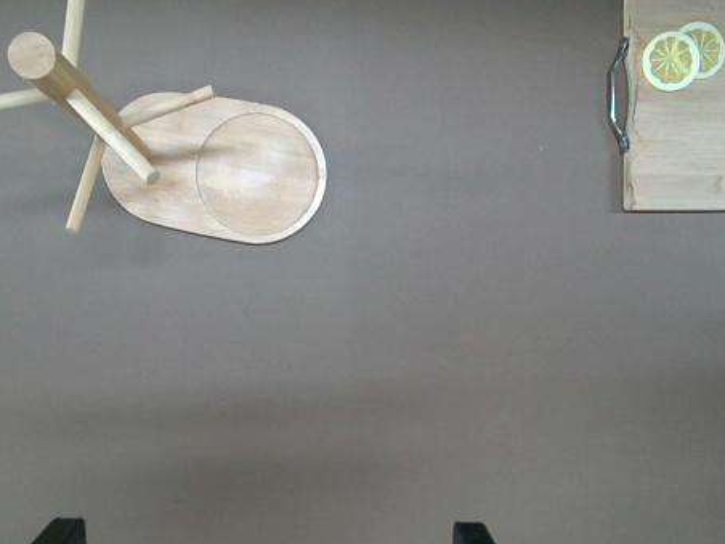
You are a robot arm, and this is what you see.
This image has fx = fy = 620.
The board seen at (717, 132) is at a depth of 69.1cm.
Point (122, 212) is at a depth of 59.6cm.
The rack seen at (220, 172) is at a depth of 60.5cm.
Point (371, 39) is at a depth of 63.6cm.
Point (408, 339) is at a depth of 64.6cm.
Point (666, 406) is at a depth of 69.6cm.
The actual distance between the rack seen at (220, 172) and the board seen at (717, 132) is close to 52.2cm.
